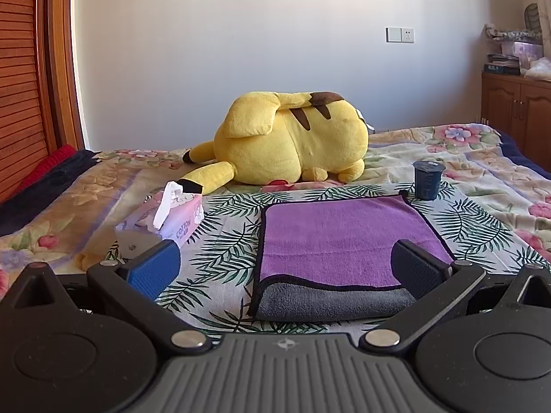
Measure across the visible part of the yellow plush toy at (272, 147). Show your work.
True size ≈ 21.1 cm
Edge pixels: (268, 92), (275, 180)
Apparent size = √((275 - 268)² + (180 - 92)²) = 88 px
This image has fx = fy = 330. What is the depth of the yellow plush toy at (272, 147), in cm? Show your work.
Distance from the camera = focal length · true size / apparent size = 330 · 21.1 / 88 = 79.1 cm
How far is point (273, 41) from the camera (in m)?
1.645
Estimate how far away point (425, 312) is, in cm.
6.8
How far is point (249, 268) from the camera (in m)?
0.425
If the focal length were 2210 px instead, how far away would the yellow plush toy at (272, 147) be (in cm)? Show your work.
Distance from the camera = focal length · true size / apparent size = 2210 · 21.1 / 88 = 529.9 cm
